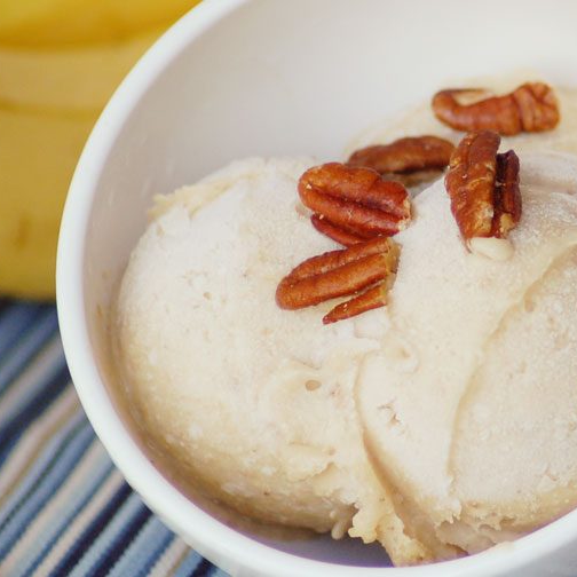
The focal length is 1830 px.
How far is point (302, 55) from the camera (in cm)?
35.9
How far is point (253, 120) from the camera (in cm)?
36.1
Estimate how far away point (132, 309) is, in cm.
32.9
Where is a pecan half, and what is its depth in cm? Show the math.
Position in the image: (498, 109)
Edges: (432, 109), (559, 110)
Span in pixels = sqrt((559 - 432)^2 + (110 - 109)^2) = 127 px
Real span ≈ 2.4 cm
Depth = focal length * real span / span in pixels = 1830 * 2.4 / 127 = 34.6 cm
